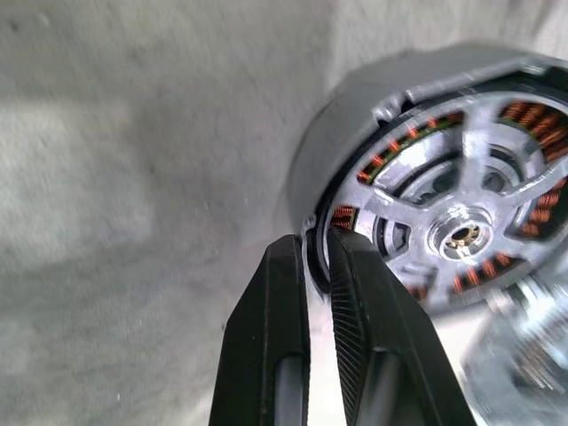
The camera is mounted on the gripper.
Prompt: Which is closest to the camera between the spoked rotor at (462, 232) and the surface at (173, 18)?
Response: The surface at (173, 18) is in front.

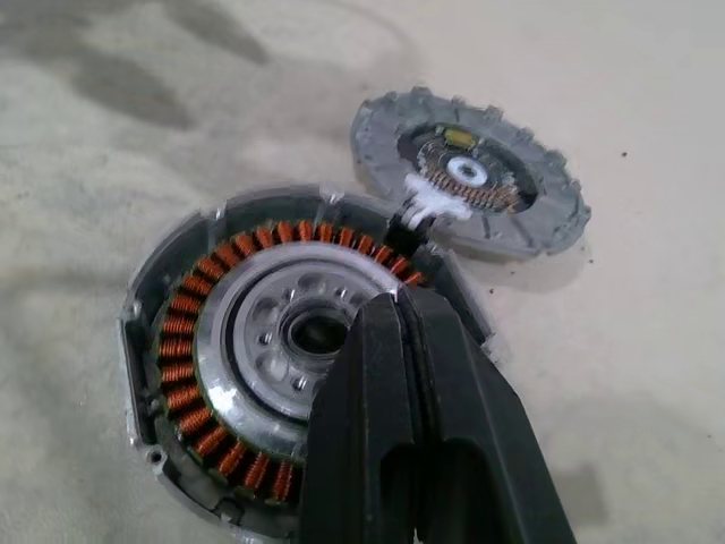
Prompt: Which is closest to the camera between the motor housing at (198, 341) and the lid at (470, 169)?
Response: The motor housing is in front.

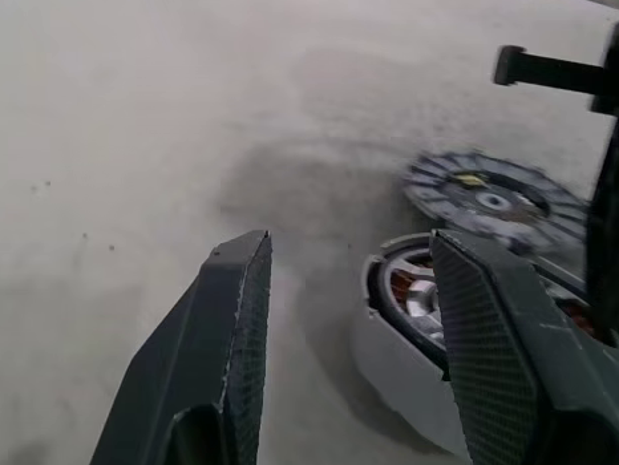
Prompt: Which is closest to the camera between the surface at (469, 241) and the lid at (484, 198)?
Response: The surface at (469, 241) is in front.

